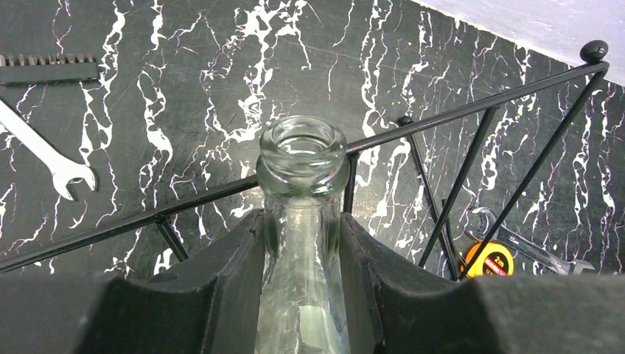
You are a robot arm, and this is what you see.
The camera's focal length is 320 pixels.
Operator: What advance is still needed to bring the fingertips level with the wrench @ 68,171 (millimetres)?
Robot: 103 millimetres
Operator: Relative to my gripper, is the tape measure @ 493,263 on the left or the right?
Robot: right
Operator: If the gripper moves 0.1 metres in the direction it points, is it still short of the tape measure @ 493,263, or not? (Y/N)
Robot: N
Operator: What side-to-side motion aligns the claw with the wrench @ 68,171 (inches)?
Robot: left 8.3 inches
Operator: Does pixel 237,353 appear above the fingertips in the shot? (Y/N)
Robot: N
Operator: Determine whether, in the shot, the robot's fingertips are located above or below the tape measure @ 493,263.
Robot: above
